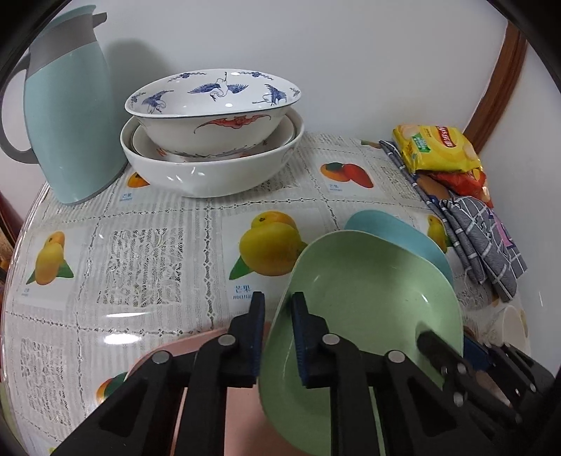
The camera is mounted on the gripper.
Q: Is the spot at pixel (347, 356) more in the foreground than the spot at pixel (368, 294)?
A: Yes.
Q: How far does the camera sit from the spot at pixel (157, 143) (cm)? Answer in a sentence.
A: Relative to the camera, the spot at pixel (157, 143) sits at a depth of 15.8 cm.
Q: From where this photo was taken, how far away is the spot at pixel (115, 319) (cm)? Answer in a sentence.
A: The camera sees the spot at pixel (115, 319) at a depth of 12.7 cm.
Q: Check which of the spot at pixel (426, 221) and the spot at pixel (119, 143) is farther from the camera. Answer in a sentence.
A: From the camera's viewpoint, the farther of the spot at pixel (426, 221) and the spot at pixel (119, 143) is the spot at pixel (426, 221).
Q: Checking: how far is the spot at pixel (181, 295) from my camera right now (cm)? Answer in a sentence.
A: From where the picture was taken, the spot at pixel (181, 295) is about 15.0 cm away.
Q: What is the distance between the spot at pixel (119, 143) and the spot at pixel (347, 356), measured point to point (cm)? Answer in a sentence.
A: The segment joining the spot at pixel (119, 143) and the spot at pixel (347, 356) has a length of 30.7 cm.
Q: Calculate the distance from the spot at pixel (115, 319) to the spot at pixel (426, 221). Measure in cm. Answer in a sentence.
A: The straight-line distance between the spot at pixel (115, 319) and the spot at pixel (426, 221) is 37.2 cm.
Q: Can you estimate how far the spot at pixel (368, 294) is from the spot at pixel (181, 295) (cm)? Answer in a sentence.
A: A string stretched from the spot at pixel (181, 295) to the spot at pixel (368, 294) would measure 14.0 cm.
